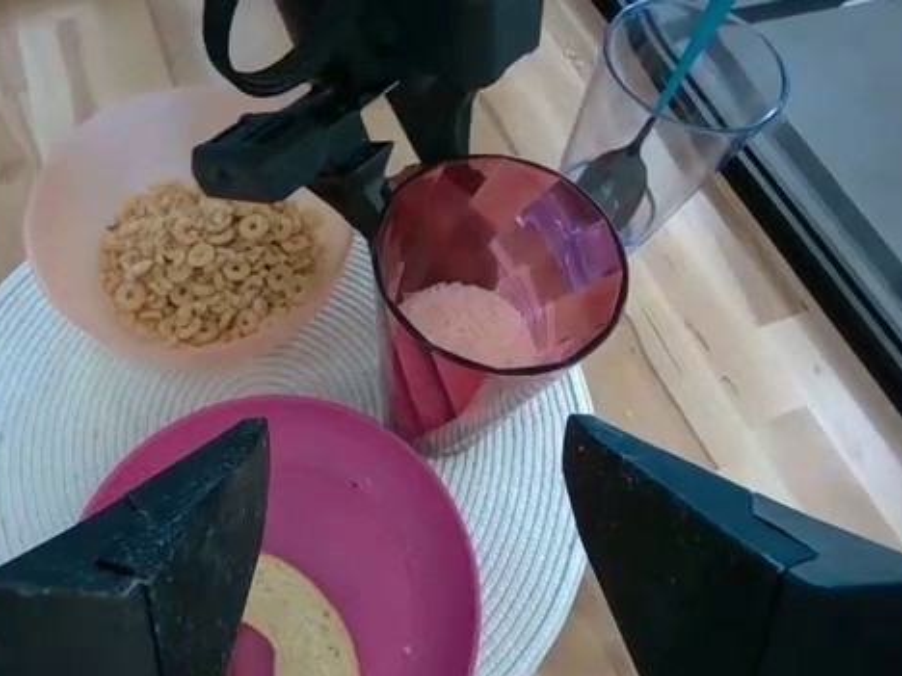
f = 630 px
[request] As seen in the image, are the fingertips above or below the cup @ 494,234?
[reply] below
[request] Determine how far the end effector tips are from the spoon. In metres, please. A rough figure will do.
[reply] 0.26
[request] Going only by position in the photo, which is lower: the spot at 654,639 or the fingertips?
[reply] the spot at 654,639
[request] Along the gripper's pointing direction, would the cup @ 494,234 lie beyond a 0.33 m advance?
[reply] no
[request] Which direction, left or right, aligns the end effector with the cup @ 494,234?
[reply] right
